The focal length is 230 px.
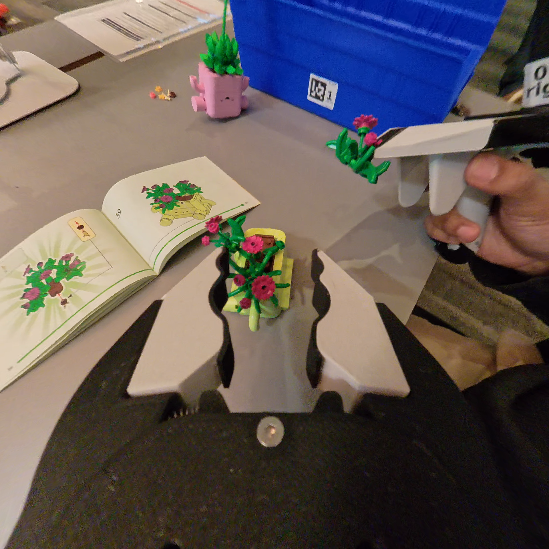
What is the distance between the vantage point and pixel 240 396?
0.176 meters

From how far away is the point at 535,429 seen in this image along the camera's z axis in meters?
0.155

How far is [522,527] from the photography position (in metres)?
0.129

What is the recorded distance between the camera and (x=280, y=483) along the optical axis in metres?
0.043

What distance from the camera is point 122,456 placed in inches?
1.83

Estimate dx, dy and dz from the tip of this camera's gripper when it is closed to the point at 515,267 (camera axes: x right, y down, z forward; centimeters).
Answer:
(21.9, 0.8, 5.7)

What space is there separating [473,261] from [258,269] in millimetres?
228

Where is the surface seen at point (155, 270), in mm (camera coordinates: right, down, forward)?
(-111, -3, 214)

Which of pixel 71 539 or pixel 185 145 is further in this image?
pixel 185 145

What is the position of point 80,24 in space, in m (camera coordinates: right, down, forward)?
(-0.351, -0.452, 0.417)

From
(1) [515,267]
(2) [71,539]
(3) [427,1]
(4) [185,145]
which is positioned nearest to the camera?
(2) [71,539]

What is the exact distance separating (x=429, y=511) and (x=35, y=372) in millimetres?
254

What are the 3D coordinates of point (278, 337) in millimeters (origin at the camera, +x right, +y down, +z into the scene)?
(3, 54, 196)

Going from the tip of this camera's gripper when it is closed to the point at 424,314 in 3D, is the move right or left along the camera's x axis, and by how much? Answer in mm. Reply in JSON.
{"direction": "right", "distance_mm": 246}

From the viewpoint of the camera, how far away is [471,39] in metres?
0.320

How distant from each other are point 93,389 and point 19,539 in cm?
2.7

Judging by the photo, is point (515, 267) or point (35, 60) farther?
point (35, 60)

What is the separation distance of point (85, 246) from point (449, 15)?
0.535 m

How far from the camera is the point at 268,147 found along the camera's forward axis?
299mm

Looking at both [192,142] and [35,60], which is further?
[35,60]

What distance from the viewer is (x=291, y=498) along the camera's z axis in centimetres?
4.1

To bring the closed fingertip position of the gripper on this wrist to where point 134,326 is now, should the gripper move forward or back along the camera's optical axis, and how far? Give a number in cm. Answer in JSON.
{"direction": "back", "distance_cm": 7.1}

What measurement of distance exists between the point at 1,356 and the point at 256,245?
217 mm

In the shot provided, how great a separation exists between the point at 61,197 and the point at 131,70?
0.263 meters

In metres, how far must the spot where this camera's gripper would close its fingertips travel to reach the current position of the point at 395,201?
0.194

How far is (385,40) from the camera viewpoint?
0.224m

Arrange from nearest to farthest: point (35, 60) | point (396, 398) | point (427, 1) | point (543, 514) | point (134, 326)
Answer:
point (396, 398) → point (134, 326) → point (543, 514) → point (427, 1) → point (35, 60)
